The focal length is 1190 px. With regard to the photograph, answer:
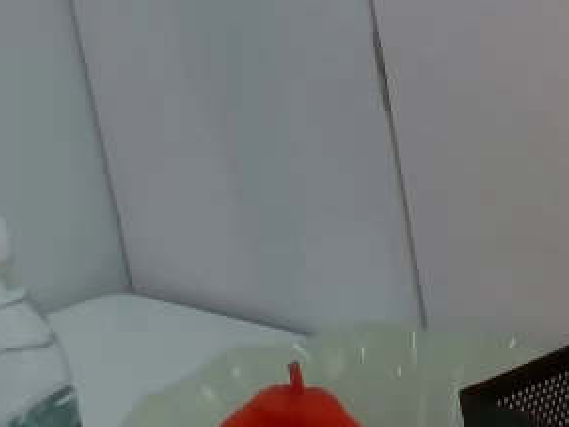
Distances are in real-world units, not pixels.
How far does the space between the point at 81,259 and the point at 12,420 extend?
0.563 metres

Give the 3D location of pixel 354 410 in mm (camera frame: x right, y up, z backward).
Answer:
(38, -108, -660)

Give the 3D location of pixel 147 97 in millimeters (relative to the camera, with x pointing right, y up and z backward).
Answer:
(-113, 95, -977)

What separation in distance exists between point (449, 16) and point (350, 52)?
94 millimetres

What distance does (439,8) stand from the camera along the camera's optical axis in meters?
0.666

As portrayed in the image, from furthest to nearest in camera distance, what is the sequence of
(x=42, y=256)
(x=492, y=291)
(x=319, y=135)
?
(x=42, y=256) > (x=319, y=135) > (x=492, y=291)

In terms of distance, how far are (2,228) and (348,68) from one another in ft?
0.977

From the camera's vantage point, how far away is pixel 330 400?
55.0 centimetres

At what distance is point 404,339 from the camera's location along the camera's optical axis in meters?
0.672

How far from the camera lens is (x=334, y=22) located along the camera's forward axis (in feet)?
2.446

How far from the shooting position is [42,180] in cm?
104.1

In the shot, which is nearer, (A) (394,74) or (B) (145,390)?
(A) (394,74)

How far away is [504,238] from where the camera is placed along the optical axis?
2.221 ft

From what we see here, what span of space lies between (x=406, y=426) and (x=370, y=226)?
0.169 meters

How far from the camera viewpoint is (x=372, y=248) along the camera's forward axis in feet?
2.561

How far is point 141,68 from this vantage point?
0.969 meters

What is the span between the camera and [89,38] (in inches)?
40.57

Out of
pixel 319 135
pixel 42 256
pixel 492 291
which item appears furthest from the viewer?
pixel 42 256

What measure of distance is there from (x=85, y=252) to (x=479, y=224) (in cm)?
48.0

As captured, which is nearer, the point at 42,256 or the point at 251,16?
the point at 251,16

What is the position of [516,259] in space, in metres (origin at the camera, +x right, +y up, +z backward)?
(0.129, -0.026, -0.674)

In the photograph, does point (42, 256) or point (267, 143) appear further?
point (42, 256)

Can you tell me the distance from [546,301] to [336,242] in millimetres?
183
